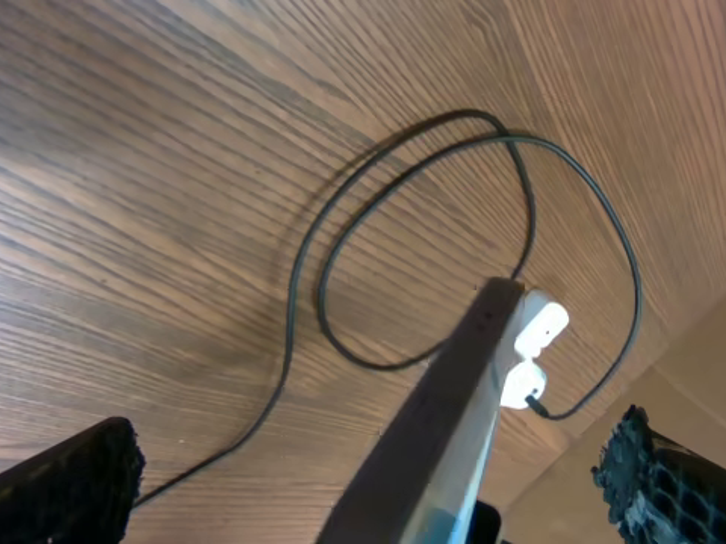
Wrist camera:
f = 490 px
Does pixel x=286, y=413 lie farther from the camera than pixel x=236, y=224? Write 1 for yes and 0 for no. 1
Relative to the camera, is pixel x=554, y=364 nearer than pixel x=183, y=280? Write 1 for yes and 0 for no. 0
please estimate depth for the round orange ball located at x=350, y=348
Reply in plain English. I can't tell, because I don't see any round orange ball.
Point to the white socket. x=539, y=324
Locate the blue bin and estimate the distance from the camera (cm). There isn't a blue bin in this view.
